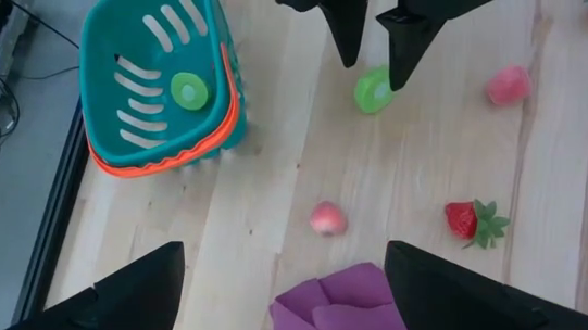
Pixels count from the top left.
From the viewpoint of someone facing the lens, which side is the red strawberry at (462, 218) on when compared to the small red fruit at (329, 220), right or left?
left
To centre the basket at (160, 79) in the shot, which way should the camera pan, right or left?
left
Coming at the red strawberry at (462, 218) from the side opposite the small red fruit at (329, 220): is that the left or right in the camera image?
right
Swinging the camera right or left: which one points it more at the basket at (160, 79)?
left
